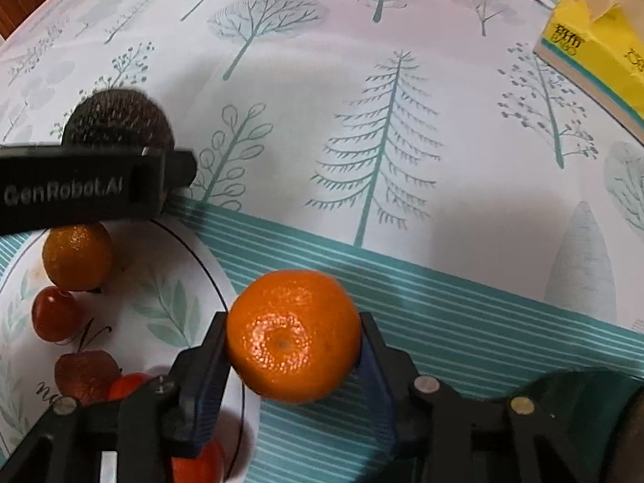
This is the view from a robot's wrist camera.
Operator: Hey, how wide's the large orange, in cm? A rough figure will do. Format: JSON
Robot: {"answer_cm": 4}
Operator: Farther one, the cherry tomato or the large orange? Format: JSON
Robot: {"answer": "cherry tomato"}
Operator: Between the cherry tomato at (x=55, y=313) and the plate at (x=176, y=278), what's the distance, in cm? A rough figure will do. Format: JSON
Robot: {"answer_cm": 7}
